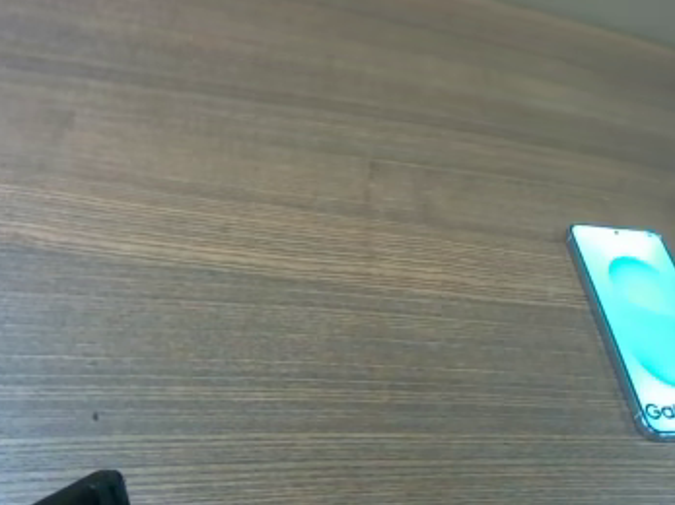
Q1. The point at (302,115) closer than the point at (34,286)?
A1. No.

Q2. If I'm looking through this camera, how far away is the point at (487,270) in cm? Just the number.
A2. 34.7

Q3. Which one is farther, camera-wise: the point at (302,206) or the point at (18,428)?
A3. point at (302,206)

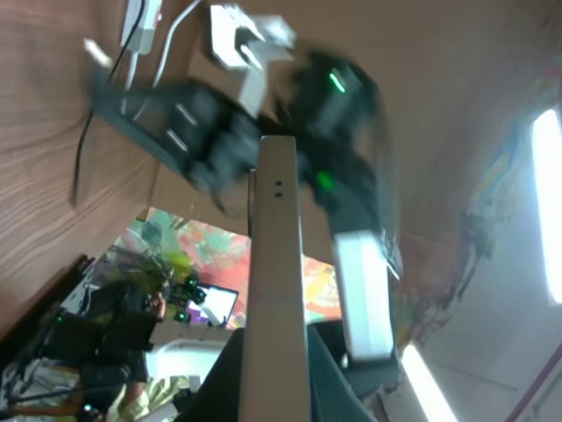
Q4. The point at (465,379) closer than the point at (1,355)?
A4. No.

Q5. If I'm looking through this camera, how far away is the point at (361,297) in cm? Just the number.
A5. 40.7

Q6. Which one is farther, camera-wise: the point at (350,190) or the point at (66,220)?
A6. point at (66,220)

